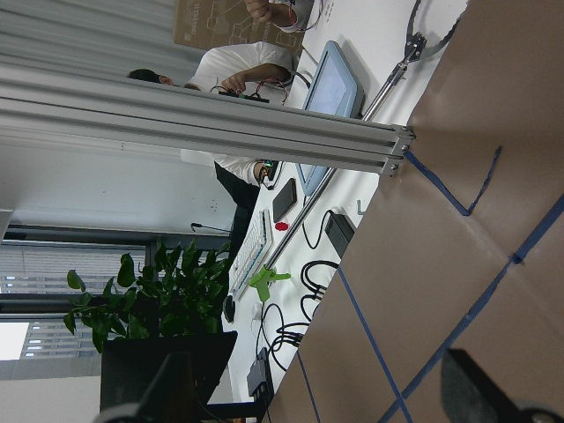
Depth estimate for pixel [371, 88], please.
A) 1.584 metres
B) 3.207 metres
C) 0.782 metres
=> C) 0.782 metres
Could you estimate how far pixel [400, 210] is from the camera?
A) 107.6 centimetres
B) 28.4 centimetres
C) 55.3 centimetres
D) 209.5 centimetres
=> C) 55.3 centimetres
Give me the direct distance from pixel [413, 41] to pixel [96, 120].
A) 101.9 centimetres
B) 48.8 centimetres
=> B) 48.8 centimetres
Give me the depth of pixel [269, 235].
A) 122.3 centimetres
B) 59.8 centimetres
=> A) 122.3 centimetres
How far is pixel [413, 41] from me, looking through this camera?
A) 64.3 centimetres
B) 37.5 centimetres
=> A) 64.3 centimetres
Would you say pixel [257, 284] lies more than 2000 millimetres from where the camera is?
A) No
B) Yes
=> A) No
